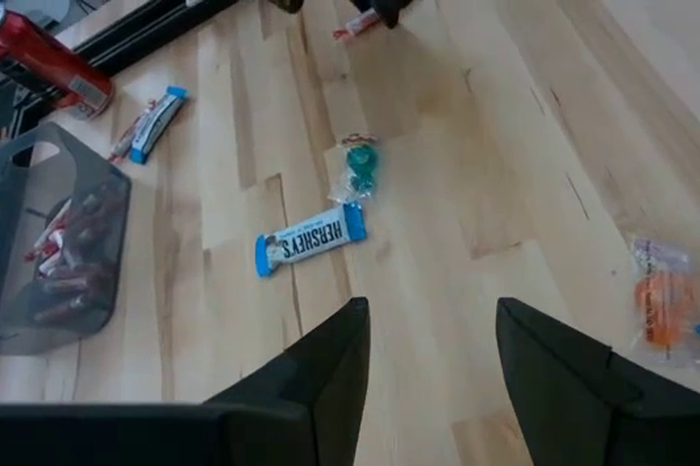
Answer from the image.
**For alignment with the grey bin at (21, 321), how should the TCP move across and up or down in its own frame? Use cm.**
left 30.8 centimetres, down 11.9 centimetres

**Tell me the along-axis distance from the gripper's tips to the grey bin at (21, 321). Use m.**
around 0.195 metres

